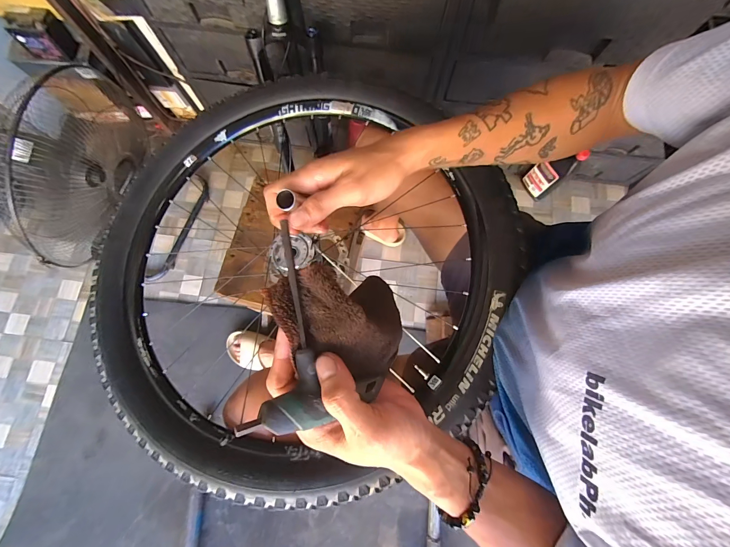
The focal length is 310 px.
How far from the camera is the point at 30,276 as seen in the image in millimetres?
1070

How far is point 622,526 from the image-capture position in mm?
194

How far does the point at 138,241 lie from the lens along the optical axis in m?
0.55

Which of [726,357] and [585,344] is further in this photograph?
[585,344]

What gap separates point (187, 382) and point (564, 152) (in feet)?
3.73

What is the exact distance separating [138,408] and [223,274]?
279mm

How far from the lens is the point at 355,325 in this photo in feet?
0.76

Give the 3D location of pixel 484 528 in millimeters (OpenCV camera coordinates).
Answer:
(102, 218, 267)

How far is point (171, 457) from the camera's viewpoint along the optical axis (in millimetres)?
434

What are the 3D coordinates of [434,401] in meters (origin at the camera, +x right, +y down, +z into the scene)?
(0.090, 0.167, 0.409)

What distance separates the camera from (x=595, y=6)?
1.533 feet

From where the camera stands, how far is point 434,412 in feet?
1.32

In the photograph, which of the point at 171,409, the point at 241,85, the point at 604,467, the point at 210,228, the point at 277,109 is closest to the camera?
the point at 604,467

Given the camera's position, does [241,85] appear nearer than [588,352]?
No

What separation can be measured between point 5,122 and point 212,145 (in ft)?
3.03

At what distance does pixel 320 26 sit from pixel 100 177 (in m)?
0.67

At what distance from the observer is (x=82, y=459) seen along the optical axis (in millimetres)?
937

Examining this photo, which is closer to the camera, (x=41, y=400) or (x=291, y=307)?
(x=291, y=307)

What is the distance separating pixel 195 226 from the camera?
3.686 ft

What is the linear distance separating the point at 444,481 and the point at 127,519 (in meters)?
1.16

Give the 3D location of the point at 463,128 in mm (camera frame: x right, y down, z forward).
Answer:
(96, -142, 305)

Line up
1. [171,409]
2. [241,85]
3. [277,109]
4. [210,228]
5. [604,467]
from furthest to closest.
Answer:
[210,228] → [241,85] → [277,109] → [171,409] → [604,467]

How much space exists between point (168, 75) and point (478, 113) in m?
1.12
